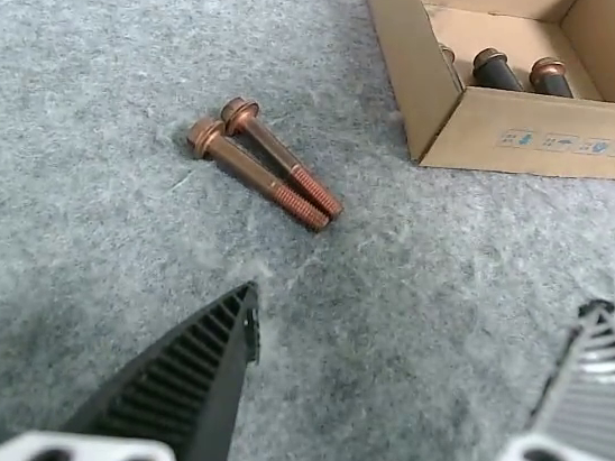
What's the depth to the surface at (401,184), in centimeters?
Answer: 25.7 centimeters from the camera.
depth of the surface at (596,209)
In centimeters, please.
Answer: 28.0 centimeters, roughly.
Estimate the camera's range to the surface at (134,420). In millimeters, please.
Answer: Roughly 81 millimeters.
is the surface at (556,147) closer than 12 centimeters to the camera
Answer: No
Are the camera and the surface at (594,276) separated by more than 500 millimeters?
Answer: No
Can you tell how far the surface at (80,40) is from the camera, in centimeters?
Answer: The camera is 26.5 centimeters from the surface at (80,40).
